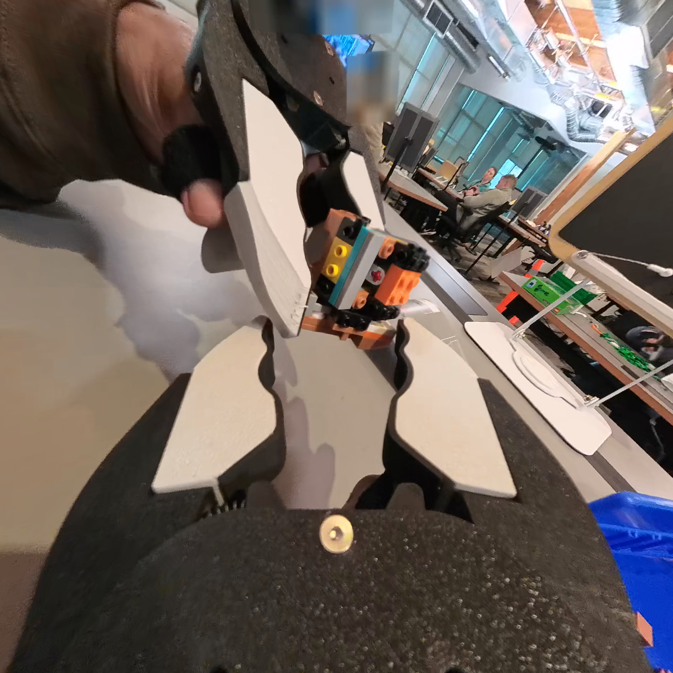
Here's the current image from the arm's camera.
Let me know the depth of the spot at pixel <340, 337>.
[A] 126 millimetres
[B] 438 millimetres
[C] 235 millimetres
A
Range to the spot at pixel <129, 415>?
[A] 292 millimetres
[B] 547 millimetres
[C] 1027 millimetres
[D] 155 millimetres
D
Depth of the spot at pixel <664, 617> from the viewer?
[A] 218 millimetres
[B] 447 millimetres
A
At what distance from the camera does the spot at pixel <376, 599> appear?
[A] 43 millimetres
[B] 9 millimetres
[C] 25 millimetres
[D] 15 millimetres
A
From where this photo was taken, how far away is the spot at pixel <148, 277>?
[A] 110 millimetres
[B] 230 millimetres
B
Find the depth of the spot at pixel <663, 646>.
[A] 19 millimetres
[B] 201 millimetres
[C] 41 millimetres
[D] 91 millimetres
B
